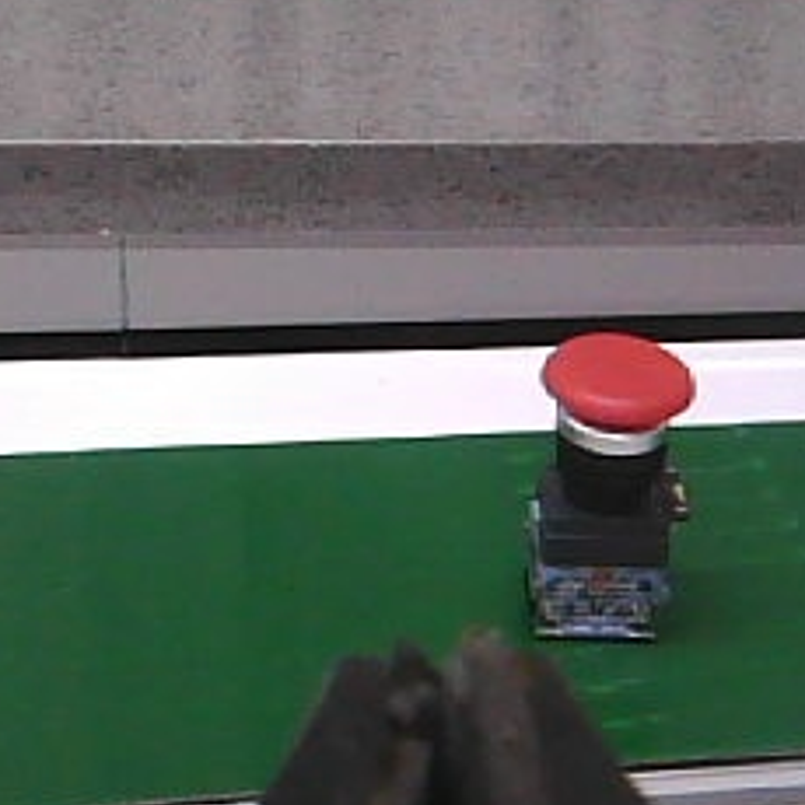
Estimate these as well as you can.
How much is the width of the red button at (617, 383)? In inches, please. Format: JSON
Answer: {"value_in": 1.5}
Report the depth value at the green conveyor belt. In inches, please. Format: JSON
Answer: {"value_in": 17.5}
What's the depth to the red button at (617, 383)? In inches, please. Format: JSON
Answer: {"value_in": 16.6}
